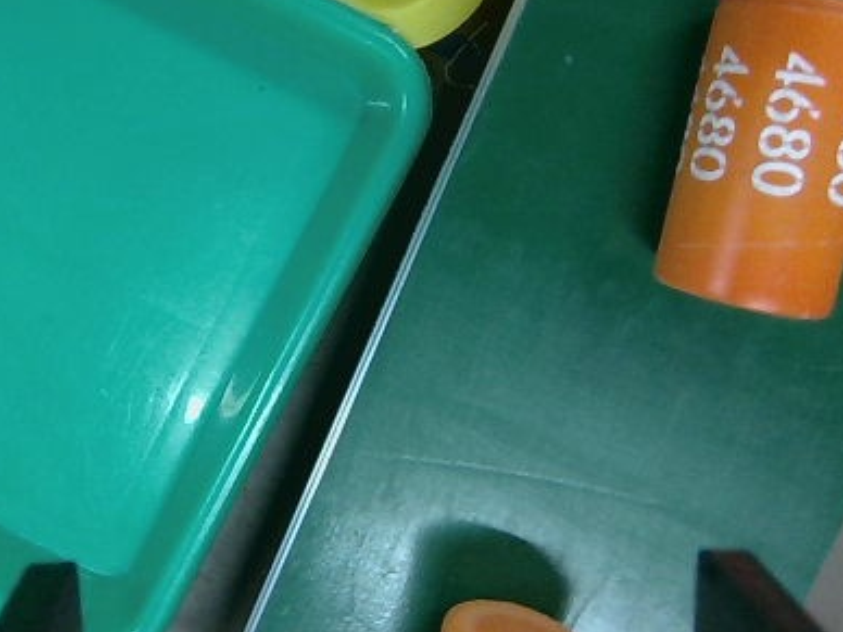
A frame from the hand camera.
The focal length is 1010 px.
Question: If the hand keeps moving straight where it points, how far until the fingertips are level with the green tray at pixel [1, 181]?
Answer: Approx. 0.210 meters

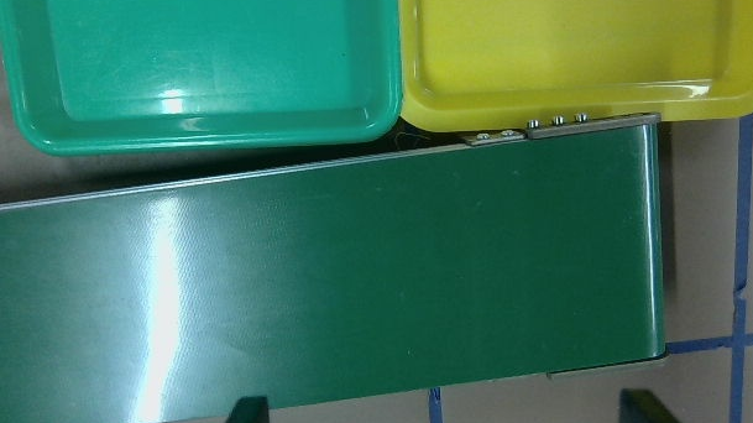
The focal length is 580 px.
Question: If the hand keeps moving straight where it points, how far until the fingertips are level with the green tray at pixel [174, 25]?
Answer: Approx. 0.238 meters

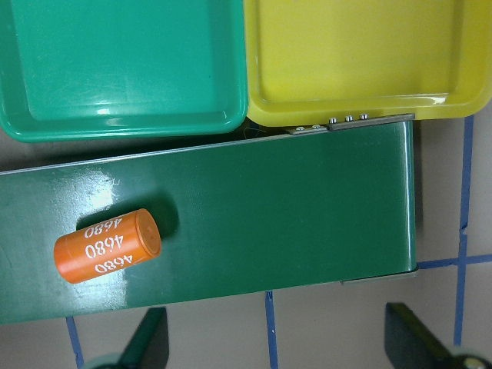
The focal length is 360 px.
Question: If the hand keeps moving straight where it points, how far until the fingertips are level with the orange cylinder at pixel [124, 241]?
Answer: Approx. 0.148 meters

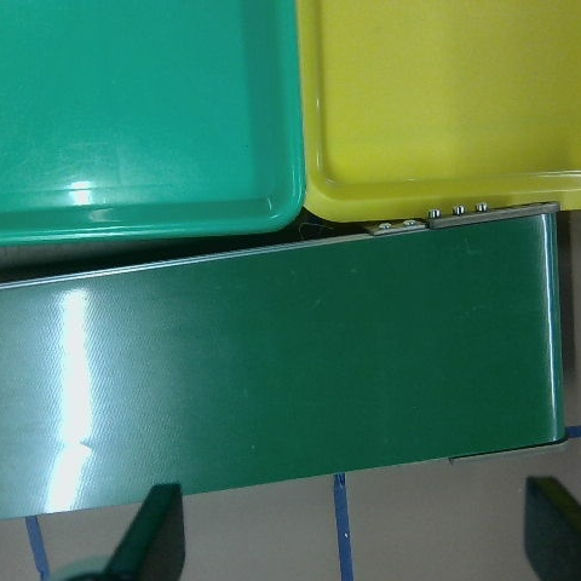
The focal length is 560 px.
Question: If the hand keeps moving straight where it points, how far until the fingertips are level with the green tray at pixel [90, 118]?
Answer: Approx. 0.234 meters

